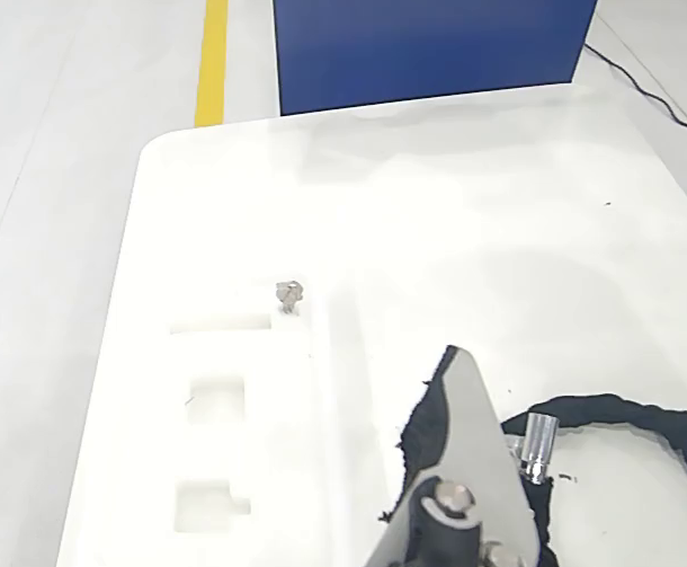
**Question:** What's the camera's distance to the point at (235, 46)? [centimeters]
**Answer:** 213.4 cm

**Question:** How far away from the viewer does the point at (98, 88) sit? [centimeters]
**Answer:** 197.6 cm

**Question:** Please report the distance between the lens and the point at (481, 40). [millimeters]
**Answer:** 826 mm

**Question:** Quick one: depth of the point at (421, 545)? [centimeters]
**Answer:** 8.6 cm

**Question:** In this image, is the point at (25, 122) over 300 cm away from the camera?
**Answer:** No

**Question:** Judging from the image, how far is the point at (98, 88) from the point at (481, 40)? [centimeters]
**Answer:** 165.4 cm

